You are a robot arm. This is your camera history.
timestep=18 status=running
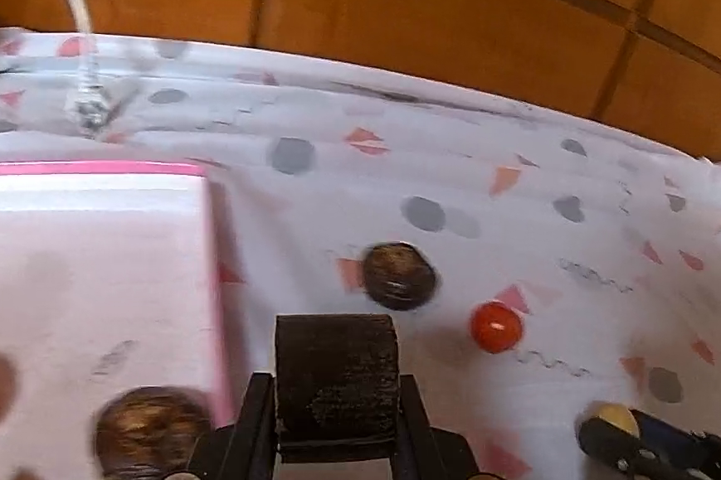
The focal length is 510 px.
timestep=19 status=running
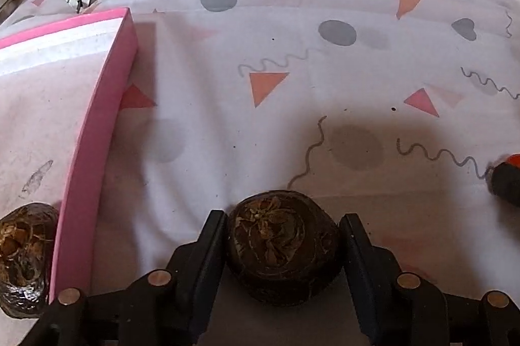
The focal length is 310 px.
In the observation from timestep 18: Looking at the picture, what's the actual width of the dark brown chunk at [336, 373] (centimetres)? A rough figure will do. About 3 cm across.
